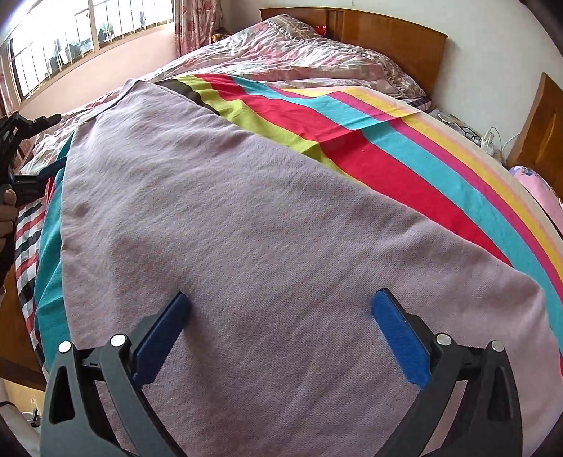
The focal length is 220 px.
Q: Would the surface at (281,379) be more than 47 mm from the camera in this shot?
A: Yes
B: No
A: A: Yes
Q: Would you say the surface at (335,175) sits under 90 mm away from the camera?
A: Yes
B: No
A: B: No
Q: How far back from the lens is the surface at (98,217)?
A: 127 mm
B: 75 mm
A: A: 127 mm
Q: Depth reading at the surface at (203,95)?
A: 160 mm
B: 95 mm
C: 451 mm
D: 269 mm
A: D: 269 mm
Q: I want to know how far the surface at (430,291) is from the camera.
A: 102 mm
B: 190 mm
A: A: 102 mm
